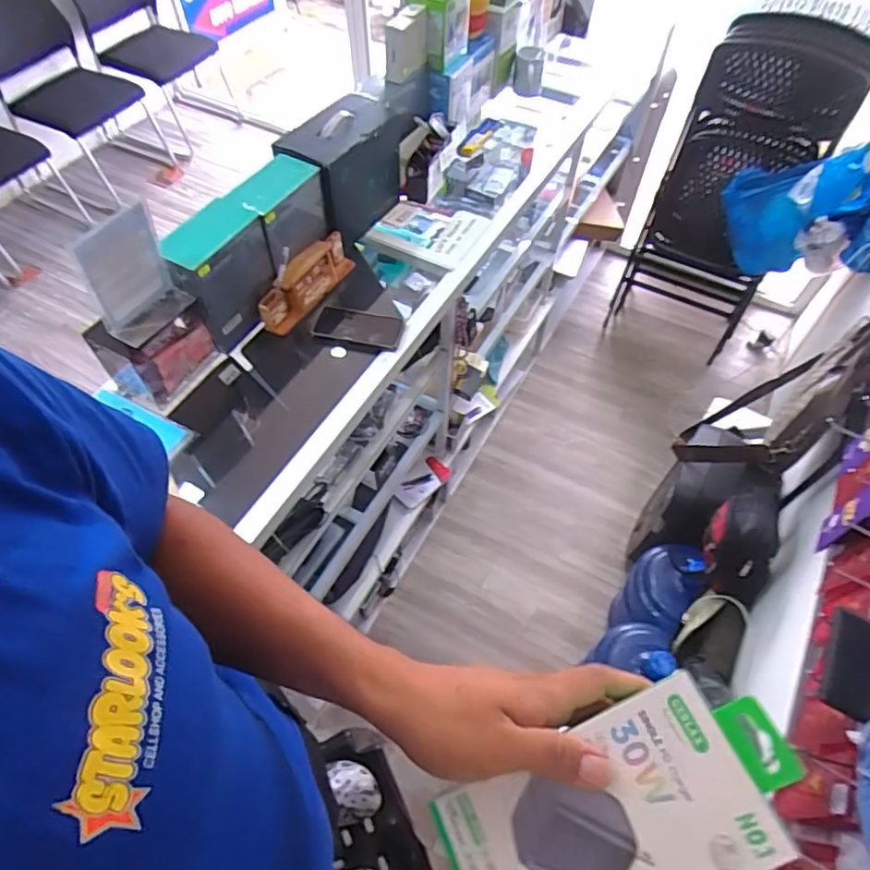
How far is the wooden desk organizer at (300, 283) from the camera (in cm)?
106.9
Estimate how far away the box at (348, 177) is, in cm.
114.2
